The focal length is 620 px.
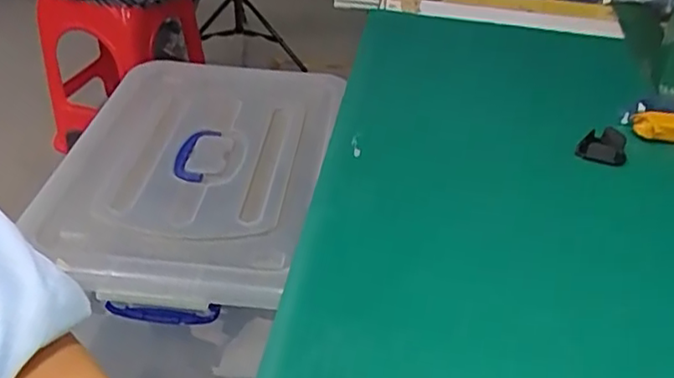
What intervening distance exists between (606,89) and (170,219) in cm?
66.6

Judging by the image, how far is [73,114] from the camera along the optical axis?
1.74 m

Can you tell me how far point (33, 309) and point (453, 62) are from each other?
0.61 metres

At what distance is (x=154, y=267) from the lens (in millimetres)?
890

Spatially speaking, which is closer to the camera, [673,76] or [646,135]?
[646,135]

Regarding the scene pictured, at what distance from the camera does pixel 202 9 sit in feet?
7.22

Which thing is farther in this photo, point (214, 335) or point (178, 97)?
point (178, 97)

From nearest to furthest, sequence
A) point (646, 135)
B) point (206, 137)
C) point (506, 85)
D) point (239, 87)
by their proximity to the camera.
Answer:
point (646, 135) → point (506, 85) → point (206, 137) → point (239, 87)

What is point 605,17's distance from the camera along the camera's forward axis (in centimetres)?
77.7

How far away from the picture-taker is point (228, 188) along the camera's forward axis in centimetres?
103.5

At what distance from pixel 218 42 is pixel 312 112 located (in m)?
1.13

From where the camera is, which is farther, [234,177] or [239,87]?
[239,87]

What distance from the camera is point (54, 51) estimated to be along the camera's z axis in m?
1.64

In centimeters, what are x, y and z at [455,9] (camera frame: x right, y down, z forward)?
(15.0, -22.7, 78.2)

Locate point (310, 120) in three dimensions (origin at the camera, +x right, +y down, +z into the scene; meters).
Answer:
(-0.053, -0.135, 1.227)

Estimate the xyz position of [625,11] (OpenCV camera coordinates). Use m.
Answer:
(0.367, -0.226, 0.785)

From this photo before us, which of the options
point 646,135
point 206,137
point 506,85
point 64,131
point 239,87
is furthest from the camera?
point 64,131

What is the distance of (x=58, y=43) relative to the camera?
1.61 meters

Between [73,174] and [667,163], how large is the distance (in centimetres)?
88.9

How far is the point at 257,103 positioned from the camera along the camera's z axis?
1221 mm

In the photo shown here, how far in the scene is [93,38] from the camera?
1.57 metres

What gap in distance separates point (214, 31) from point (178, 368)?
4.646 feet

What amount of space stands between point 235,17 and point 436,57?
4.770 ft
